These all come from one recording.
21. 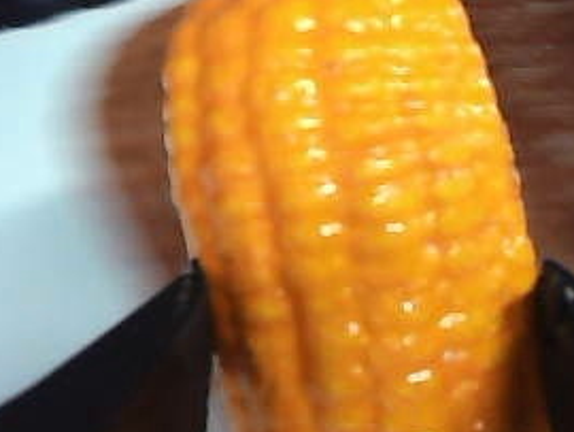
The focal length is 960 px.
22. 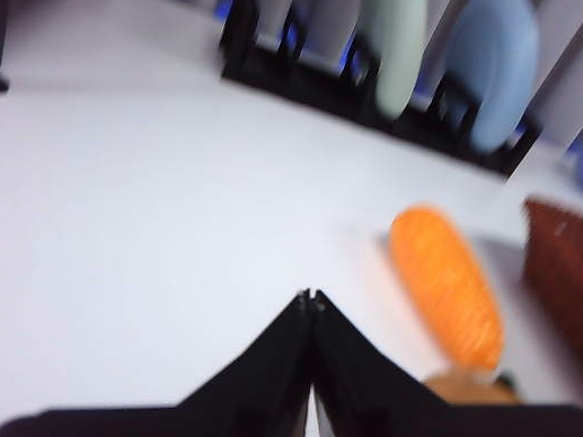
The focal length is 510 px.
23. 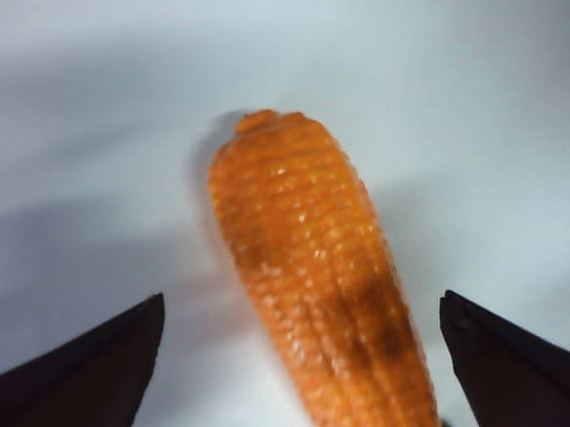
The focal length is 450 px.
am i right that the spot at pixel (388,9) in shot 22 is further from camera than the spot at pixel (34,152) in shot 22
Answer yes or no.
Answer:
yes
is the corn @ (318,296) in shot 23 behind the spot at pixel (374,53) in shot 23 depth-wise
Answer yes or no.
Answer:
no
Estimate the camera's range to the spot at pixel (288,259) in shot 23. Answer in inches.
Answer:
5.1 inches
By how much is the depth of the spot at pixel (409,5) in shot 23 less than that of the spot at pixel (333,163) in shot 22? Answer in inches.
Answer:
11.2 inches
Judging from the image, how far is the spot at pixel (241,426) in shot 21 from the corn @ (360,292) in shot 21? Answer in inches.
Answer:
1.1 inches
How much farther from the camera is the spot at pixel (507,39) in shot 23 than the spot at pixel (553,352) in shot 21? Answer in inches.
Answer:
3.7 inches
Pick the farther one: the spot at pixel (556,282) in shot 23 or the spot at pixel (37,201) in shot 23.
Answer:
the spot at pixel (556,282) in shot 23
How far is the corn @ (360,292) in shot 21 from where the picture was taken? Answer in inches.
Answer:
4.7 inches
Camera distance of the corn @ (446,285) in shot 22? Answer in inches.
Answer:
12.9 inches
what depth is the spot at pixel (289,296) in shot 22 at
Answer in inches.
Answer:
12.4 inches
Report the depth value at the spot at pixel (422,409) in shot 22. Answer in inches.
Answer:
2.4 inches
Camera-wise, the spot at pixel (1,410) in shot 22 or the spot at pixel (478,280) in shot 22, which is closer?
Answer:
the spot at pixel (1,410) in shot 22
